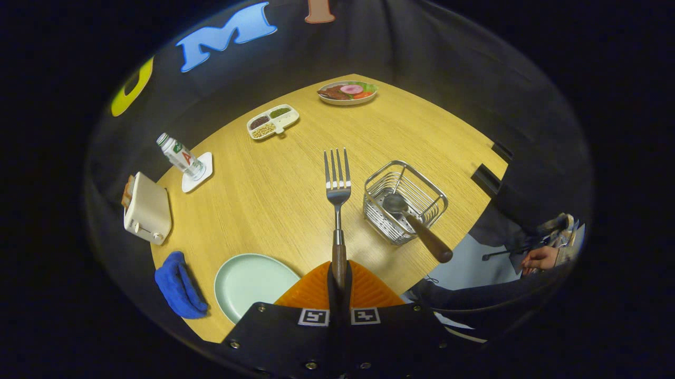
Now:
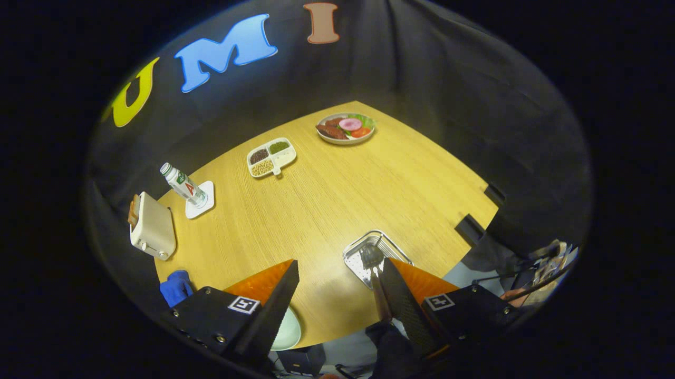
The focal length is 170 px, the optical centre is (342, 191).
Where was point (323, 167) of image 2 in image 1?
[328, 124]
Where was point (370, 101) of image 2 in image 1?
[368, 74]
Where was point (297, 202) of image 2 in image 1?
[303, 157]
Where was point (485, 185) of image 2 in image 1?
[491, 143]
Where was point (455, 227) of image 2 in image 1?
[471, 177]
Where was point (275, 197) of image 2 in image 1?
[278, 155]
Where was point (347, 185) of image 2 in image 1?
[355, 137]
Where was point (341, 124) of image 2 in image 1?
[343, 89]
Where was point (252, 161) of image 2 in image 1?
[252, 127]
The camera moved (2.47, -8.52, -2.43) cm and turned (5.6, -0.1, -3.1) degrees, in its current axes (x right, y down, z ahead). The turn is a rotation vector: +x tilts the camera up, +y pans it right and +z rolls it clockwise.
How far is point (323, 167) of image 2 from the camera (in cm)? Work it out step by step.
In image 1: (328, 124)
Lens distortion: too large to triangulate
Depth ≈ 44.7 cm
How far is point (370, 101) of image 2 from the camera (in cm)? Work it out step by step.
In image 1: (368, 74)
Lens distortion: too large to triangulate
Depth ≈ 71.1 cm
